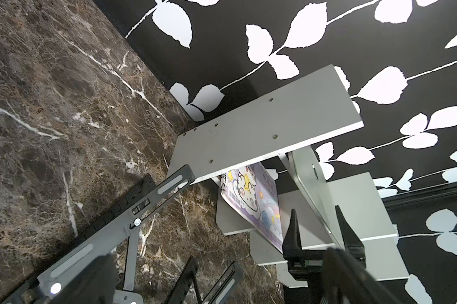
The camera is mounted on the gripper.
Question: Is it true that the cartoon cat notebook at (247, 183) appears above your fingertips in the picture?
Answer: yes

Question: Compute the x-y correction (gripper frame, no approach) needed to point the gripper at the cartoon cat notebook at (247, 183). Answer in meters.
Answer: right by 0.076; down by 0.234

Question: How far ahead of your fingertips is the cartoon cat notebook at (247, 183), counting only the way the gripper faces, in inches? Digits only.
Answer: 13.7

